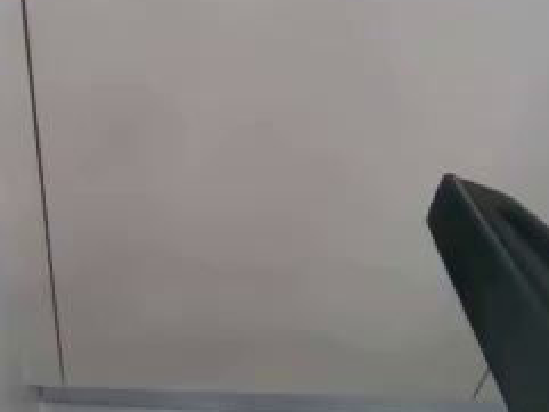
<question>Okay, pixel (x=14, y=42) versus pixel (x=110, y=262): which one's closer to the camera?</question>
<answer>Pixel (x=14, y=42)</answer>
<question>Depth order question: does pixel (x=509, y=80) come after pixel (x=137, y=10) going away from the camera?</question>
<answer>Yes</answer>
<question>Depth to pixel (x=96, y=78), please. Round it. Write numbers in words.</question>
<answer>Fifty-three centimetres</answer>
